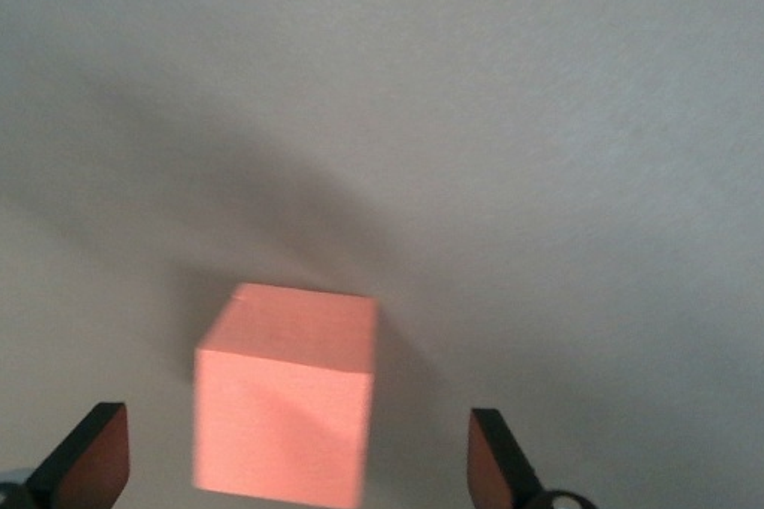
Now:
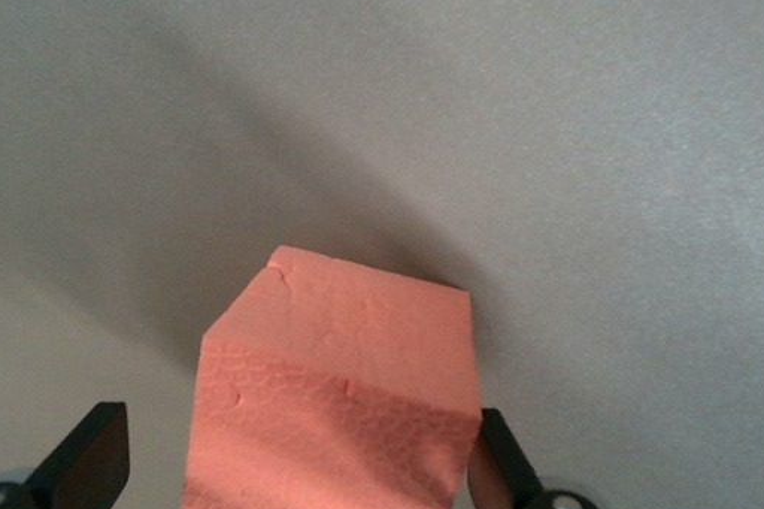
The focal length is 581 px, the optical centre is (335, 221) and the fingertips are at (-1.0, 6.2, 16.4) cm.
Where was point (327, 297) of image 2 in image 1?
[276, 315]
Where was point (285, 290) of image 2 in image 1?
[247, 313]
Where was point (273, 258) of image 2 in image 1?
[235, 292]
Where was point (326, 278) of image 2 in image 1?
[273, 301]
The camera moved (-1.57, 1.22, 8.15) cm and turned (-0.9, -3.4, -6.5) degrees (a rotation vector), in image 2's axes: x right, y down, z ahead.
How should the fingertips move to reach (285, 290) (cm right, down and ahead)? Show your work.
Same point in image 1: (247, 313)
Lens distortion: small, but the parallax is too slight for a reliable depth
Depth ≈ 14.5 cm
Right of the camera = (x - centre x) * depth / focal length = (285 - 335) * 14.5 / 581 = -1.2 cm
Down from the camera = (y - centre y) * depth / focal length = (290 - 221) * 14.5 / 581 = 1.7 cm
Offset = (right, down, depth) - fingertips = (-1.2, 1.7, 14.5) - (-1.0, 6.2, 16.4) = (-0.2, -4.5, -1.9) cm
Is that point where the fingertips would close? no
